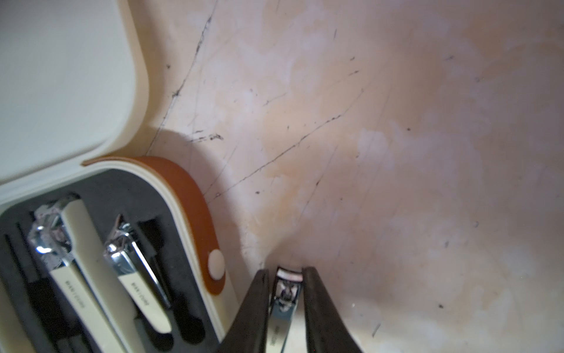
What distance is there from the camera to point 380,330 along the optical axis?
3.96 inches

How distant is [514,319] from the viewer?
3.78 inches

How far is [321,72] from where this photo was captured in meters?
0.089

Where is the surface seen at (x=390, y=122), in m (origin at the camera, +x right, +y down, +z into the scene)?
(0.049, -0.022, 0.090)

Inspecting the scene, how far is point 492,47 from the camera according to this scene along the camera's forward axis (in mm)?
84

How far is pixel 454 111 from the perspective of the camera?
8.8 centimetres

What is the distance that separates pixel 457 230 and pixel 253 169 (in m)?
0.100

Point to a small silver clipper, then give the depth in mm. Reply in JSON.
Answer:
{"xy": [282, 305], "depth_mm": 91}

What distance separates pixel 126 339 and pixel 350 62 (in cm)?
15.3

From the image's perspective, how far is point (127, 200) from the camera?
8.5 centimetres

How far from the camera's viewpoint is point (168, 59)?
0.090 meters

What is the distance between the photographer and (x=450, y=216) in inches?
3.65

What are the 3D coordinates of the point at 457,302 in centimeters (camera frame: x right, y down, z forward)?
(8.6, 5.9, 9.7)

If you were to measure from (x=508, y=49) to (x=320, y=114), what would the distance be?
0.272 ft

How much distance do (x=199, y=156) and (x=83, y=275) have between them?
0.066 meters
